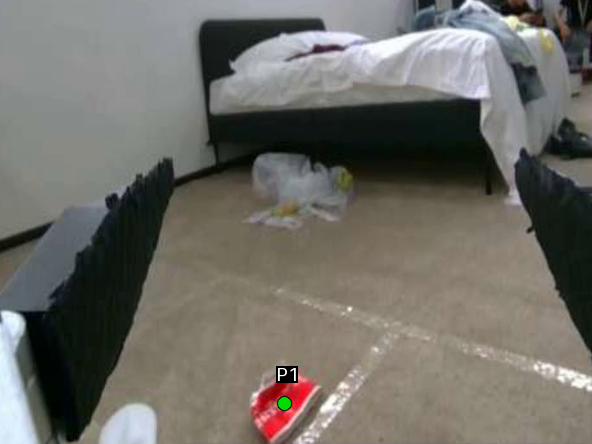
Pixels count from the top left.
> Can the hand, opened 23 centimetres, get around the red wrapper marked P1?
Yes
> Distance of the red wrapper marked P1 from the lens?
84.3 centimetres
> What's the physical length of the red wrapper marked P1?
14.7 centimetres
